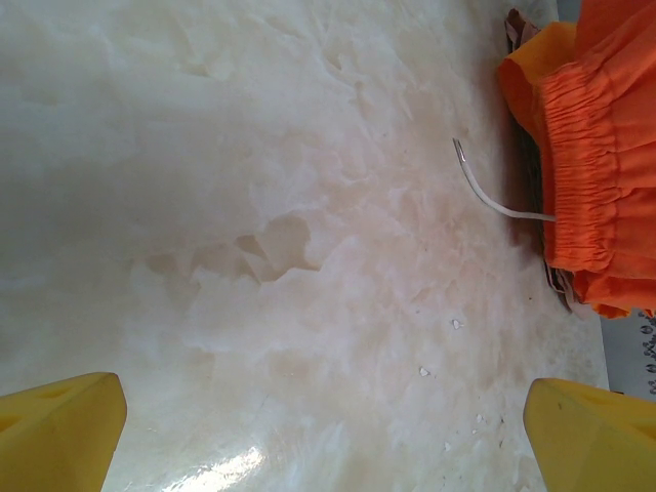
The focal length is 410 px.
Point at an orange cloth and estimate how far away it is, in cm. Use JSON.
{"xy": [579, 89], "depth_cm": 29.1}
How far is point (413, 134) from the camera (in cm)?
26.3
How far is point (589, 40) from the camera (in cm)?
30.1
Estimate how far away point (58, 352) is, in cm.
11.3
